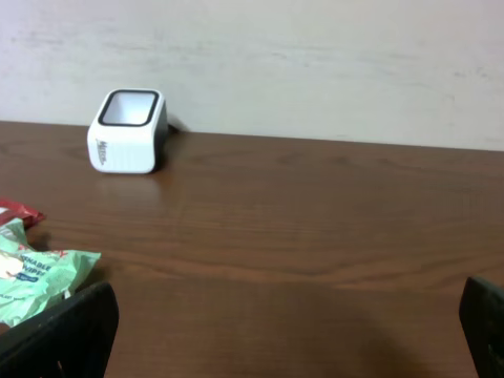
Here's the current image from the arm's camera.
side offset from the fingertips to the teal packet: 20.7 cm to the left.
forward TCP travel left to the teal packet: 13.1 cm.
